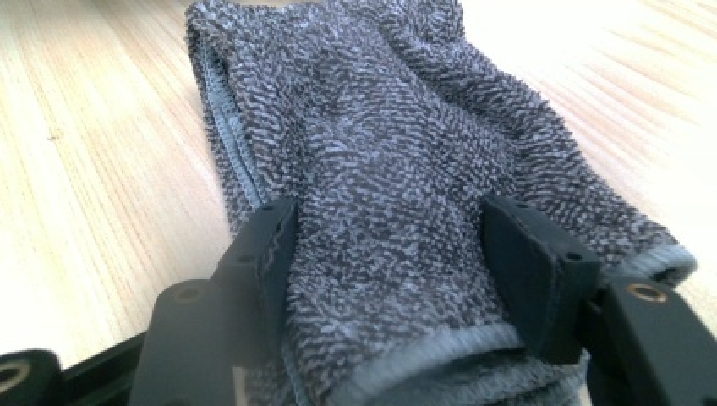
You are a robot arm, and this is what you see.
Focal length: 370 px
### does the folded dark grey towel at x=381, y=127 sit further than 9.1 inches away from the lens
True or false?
false

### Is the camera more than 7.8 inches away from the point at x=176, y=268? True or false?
false

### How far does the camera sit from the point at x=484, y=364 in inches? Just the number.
3.0

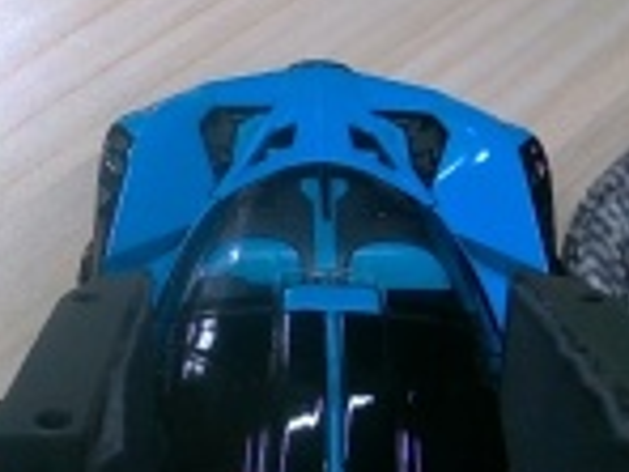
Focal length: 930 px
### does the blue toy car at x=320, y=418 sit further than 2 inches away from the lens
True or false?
true

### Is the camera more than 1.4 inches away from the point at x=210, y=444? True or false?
true

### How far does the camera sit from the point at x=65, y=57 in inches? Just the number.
7.2

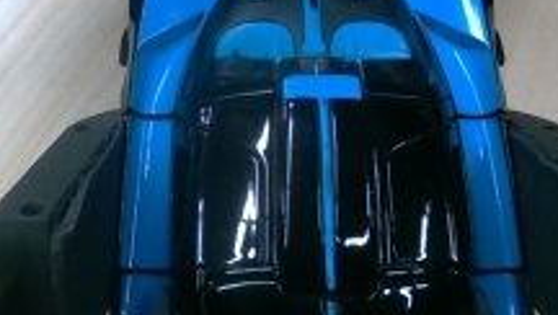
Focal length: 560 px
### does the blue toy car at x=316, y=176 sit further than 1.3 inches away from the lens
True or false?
true

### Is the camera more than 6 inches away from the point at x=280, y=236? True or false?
false

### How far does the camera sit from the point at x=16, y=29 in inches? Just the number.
7.8

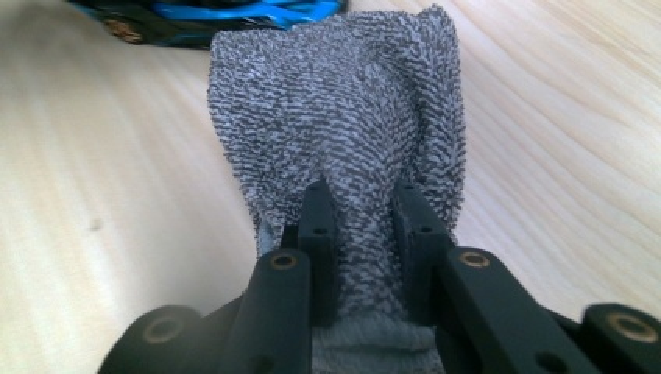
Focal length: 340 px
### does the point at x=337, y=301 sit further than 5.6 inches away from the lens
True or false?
false

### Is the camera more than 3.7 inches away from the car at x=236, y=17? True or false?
true

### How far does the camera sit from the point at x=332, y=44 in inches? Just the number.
4.5

